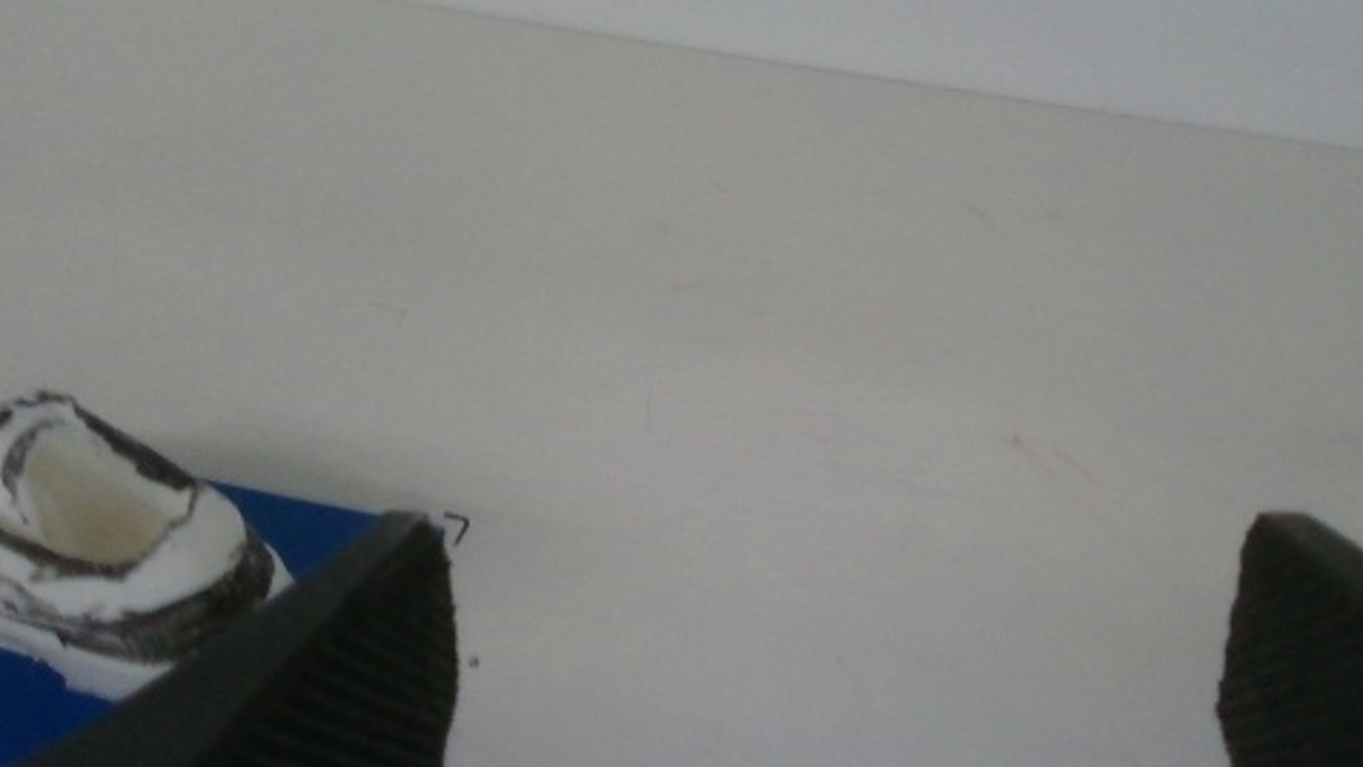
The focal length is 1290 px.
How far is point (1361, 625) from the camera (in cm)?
9.4
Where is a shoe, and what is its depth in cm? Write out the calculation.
Pixel: (55, 553)
Opposite edges: (43, 660), (95, 420)
Size in pixels = sqrt((95 - 43)**2 + (660 - 420)**2) = 246 px
Real size ~ 6.6 cm
Distance = focal length * real size / size in pixels = 1290 * 6.6 / 246 = 34.6 cm
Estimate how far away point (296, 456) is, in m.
0.42
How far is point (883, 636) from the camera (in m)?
0.37
